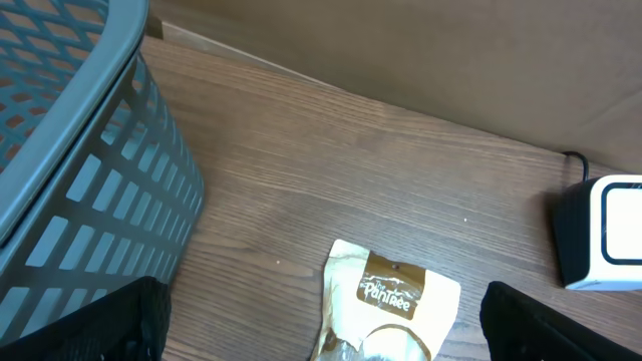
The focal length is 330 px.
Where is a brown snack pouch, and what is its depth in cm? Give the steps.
Position in the image: (386, 311)
Edges: (322, 299), (454, 319)
Span in the image = sqrt((454 - 322)^2 + (319 - 299)^2) = 134 px
True span ≈ 15.0 cm
Depth = focal length * true span / span in the image = 330 * 15.0 / 134 = 36.9 cm
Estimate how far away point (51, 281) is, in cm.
17.1
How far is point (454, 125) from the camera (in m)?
0.46
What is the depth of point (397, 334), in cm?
34.5
